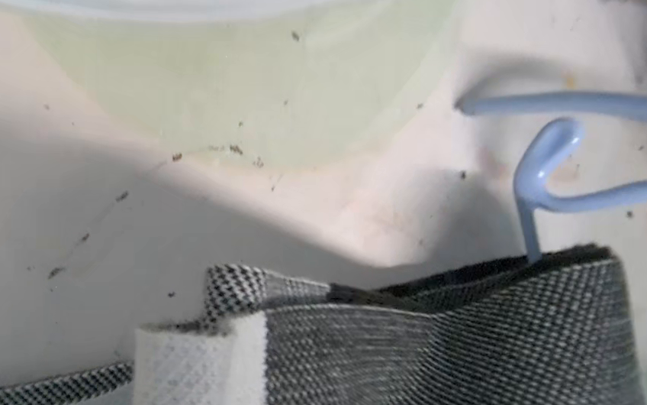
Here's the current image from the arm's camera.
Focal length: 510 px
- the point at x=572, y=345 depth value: 16.3 cm
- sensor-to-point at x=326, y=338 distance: 13.8 cm
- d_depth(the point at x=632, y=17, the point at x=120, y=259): 14.0 cm
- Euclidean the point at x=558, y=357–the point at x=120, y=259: 12.3 cm
